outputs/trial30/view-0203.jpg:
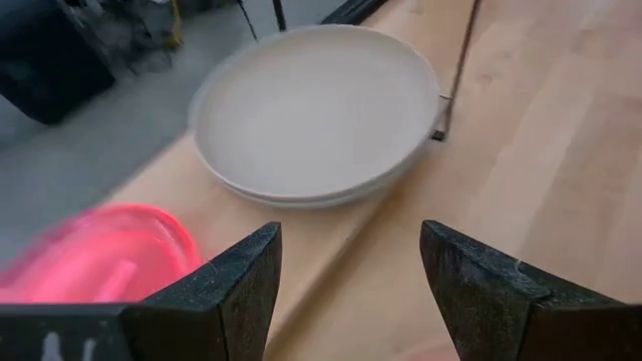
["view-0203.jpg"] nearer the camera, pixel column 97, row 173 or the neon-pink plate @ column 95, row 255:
the neon-pink plate @ column 95, row 255
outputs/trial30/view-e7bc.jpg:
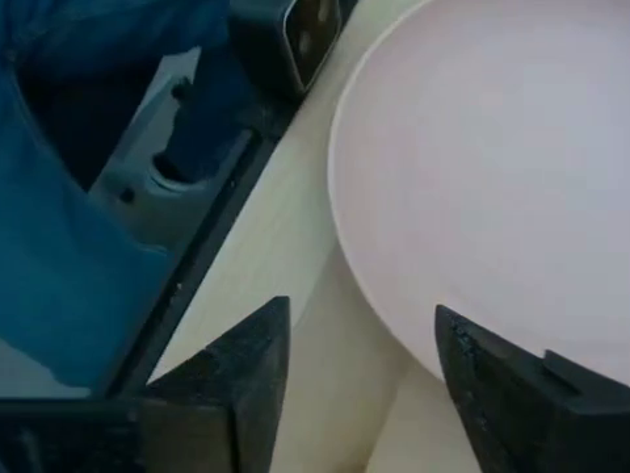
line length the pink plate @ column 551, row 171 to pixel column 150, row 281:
18.3 centimeters
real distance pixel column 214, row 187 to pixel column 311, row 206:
4.7 centimeters
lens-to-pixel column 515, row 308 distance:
16.7 centimeters
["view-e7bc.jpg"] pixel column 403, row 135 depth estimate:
19.4 centimeters
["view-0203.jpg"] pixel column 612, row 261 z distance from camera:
22.7 centimeters
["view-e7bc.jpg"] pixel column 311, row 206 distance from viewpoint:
18.9 centimeters
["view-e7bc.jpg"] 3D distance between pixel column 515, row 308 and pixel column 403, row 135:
8.7 centimeters
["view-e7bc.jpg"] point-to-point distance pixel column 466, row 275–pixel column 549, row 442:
11.7 centimeters
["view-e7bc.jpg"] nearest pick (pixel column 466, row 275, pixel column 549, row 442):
pixel column 549, row 442
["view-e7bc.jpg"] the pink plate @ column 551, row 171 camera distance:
18.2 centimeters
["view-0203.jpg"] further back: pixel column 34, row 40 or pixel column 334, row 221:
pixel column 34, row 40
